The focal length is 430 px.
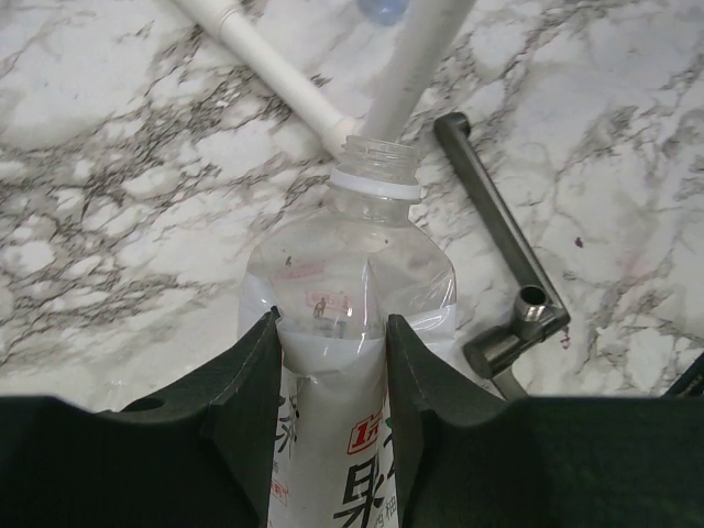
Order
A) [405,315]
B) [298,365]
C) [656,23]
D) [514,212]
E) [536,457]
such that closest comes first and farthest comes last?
[536,457] < [298,365] < [405,315] < [514,212] < [656,23]

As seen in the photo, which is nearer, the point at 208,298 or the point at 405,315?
the point at 405,315

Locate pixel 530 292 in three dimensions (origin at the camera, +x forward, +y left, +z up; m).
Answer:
(0.292, -0.119, -0.015)

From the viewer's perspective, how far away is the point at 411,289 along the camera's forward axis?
0.147 meters

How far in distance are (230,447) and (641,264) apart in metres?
0.413

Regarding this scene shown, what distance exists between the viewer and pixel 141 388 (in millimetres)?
281

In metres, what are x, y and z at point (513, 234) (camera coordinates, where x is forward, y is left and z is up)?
(0.335, -0.123, 0.027)

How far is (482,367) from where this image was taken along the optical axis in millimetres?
309

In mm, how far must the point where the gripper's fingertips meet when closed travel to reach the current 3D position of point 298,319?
24

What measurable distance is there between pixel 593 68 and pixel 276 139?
1.072ft

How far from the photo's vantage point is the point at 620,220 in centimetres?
38.8

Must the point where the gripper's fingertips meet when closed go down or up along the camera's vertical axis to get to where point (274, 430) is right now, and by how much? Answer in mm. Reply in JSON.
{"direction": "down", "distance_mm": 26}

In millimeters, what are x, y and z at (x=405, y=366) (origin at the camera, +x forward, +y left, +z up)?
(99, -11, -22)

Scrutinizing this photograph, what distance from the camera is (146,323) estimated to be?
29.1 cm

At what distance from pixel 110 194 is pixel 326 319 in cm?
25.6

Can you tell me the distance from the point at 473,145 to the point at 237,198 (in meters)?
0.207

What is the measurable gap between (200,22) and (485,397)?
0.366 m

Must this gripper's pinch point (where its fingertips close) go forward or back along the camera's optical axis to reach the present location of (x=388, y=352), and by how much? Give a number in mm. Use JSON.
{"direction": "back", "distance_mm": 22}

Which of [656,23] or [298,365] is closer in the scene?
[298,365]

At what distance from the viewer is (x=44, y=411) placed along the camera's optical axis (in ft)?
0.121

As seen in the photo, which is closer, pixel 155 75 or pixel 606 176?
pixel 155 75

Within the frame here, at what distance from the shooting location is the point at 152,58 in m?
0.338

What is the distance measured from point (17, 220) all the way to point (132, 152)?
0.089 m

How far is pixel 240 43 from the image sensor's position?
0.329m

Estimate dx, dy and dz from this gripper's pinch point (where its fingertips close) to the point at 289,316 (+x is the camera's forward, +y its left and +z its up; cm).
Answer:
(-2.1, 1.3, 0.5)

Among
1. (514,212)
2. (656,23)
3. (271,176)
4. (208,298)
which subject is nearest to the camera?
(208,298)

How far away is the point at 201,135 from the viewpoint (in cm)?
33.0
